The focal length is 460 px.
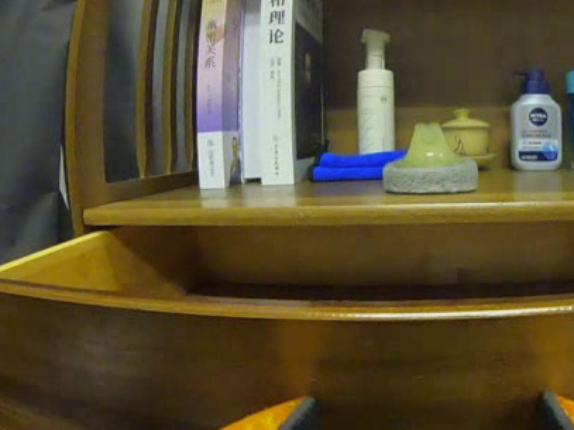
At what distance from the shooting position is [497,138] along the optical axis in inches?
22.78

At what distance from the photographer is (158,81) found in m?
0.49

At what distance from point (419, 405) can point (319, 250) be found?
12.22 inches

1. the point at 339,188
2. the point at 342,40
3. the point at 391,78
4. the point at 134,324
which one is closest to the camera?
the point at 134,324

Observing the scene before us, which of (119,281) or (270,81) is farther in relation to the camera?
(270,81)

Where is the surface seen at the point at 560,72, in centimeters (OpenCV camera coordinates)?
(36.6, -23.7, 53.5)

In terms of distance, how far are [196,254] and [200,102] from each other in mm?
179

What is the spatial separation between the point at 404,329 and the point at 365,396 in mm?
32

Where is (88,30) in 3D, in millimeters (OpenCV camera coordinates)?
(-186, -176, 346)

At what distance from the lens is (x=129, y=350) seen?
0.536ft

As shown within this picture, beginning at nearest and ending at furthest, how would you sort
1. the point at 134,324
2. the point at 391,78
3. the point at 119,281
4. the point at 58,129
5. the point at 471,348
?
the point at 471,348 < the point at 134,324 < the point at 119,281 < the point at 391,78 < the point at 58,129

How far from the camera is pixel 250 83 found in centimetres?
48.6

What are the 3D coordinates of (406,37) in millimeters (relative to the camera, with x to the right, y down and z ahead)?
(153, -289, 593)

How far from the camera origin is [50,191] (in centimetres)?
92.1

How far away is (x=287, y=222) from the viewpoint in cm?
31.1

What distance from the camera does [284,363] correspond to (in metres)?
0.14

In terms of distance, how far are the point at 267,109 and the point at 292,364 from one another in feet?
1.22

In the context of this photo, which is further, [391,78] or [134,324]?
[391,78]

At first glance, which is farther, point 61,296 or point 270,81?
point 270,81

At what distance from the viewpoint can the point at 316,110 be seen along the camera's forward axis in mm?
575

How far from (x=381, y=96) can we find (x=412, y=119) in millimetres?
111

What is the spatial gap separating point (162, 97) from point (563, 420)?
489 millimetres

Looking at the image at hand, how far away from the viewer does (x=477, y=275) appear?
15.99 inches
